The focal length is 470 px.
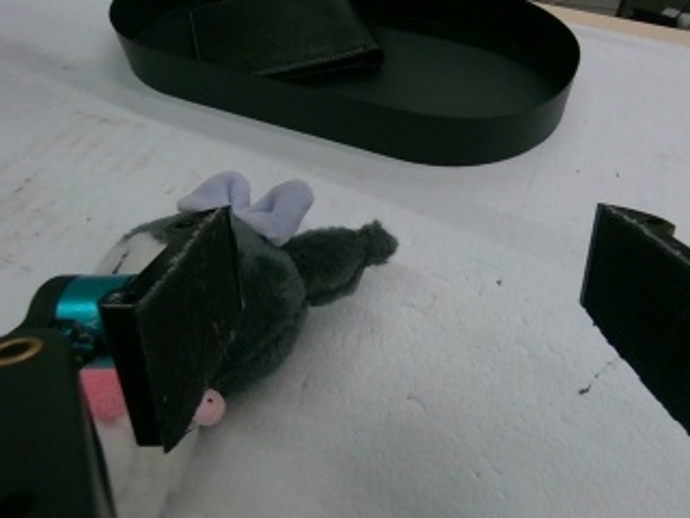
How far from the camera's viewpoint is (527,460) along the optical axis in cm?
14.9

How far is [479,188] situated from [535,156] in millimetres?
43

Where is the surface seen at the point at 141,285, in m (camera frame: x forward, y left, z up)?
(0.076, 0.032, -0.004)

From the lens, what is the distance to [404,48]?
32.1cm

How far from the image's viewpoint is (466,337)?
178 millimetres

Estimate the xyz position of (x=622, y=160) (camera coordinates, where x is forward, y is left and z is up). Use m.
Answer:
(0.240, -0.148, 0.052)

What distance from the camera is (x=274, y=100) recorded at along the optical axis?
25.4 cm

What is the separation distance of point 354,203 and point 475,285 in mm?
71

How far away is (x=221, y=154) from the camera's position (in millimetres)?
254

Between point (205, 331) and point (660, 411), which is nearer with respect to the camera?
point (205, 331)

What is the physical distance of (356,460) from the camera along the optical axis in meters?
0.152

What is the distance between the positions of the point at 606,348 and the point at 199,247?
6.12 inches

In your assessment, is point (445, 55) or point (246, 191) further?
point (445, 55)

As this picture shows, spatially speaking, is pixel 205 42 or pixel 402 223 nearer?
pixel 402 223

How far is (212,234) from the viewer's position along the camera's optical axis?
0.316 ft

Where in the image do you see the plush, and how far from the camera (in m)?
(266, 268), 0.144 m

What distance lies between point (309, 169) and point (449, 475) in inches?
6.26

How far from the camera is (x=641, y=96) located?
0.278 metres
